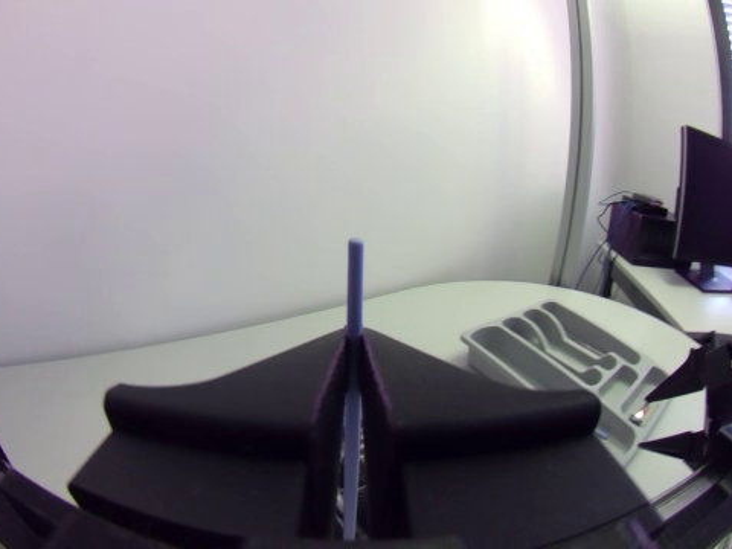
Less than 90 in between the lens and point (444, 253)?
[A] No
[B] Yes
B

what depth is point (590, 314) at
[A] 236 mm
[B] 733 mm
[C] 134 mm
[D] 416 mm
B

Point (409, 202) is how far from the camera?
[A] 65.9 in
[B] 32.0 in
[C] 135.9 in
B

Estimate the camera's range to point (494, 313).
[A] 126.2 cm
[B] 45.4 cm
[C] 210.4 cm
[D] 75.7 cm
D

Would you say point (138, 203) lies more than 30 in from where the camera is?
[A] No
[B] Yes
A

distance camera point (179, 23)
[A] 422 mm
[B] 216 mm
A

